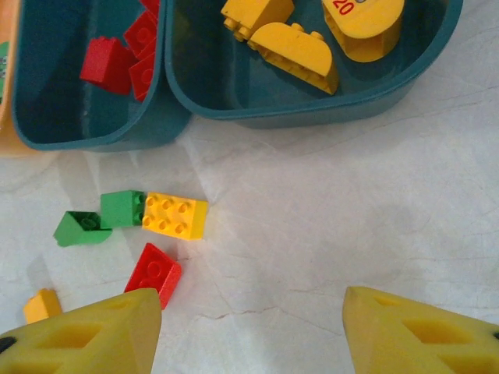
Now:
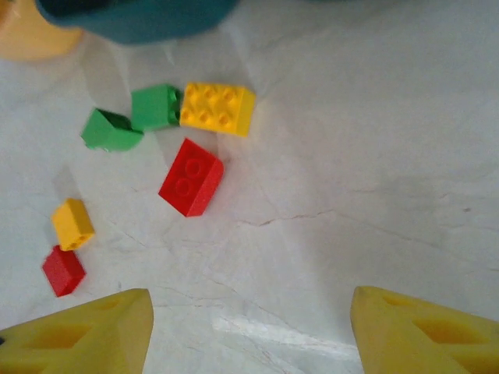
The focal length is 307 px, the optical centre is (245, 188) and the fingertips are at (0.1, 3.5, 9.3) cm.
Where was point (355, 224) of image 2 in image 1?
[294, 319]
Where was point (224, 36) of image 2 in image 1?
[181, 149]
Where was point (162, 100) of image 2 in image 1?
[128, 203]
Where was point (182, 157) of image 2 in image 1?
[144, 259]
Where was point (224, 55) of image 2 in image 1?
[180, 165]
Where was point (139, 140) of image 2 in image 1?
[108, 236]
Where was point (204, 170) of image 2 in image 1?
[164, 272]
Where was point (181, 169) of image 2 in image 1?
[144, 270]
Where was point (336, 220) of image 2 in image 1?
[279, 316]
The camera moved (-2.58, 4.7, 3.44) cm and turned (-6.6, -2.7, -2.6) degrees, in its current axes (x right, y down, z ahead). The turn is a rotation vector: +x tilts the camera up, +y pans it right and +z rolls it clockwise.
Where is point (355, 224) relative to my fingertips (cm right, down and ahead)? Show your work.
In image 1: (294, 319)
Lens distortion: small
With the camera's turn undone = (294, 319) rotated by (6.6, 2.7, 2.6) degrees = (302, 282)
Disparity in y = 282 - 224 = 58 px
Pixels from centre = 282 - 188 = 94 px
Depth = (focal length × move down - pixels from centre × move ahead) / disparity = (307 × 4.7 - 94 × 3.44) / 58 = (1442.9 - 323.36) / 58 = 1119.54 / 58 = 19.3 cm
Right of the camera = (x - centre x) × depth / focal length = (355 - 245) × 19.3 / 307 = 6.9 cm
Down from the camera = (y - centre y) × depth / focal length = (224 - 188) × 19.3 / 307 = 2.3 cm
Offset = (right, down, depth) - fingertips = (6.9, 2.3, 19.3) - (0.1, 3.5, 9.3) = (6.8, -1.2, 10.0) cm
Between the fingers? no
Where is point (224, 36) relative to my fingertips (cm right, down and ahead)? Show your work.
In image 1: (181, 149)
Lens distortion: small
With the camera's turn undone = (181, 149) rotated by (6.6, 2.7, 2.6) degrees = (197, 110)
Disparity in y = 110 - 36 = 74 px
Pixels from centre = 110 - 188 = -78 px
Depth = (focal length × move down - pixels from centre × move ahead) / disparity = (307 × 4.7 - (-78) × 3.44) / 74 = (1442.9 - (-268.32)) / 74 = 1711.22 / 74 = 23.1 cm
Right of the camera = (x - centre x) × depth / focal length = (224 - 245) × 23.1 / 307 = -1.6 cm
Down from the camera = (y - centre y) × depth / focal length = (36 - 188) × 23.1 / 307 = -11.4 cm
Offset = (right, down, depth) - fingertips = (-1.6, -11.4, 23.1) - (0.1, 3.5, 9.3) = (-1.7, -14.9, 13.8) cm
Between the fingers? no
